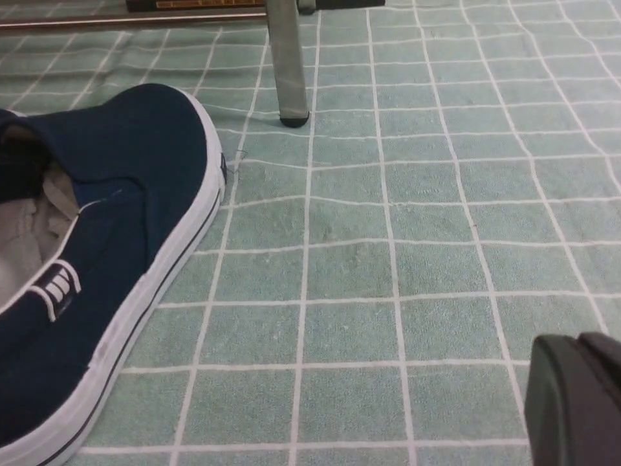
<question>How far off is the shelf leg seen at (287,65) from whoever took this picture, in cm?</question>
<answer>39.1 cm.</answer>
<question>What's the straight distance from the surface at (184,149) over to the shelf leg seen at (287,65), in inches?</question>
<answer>3.9 in.</answer>
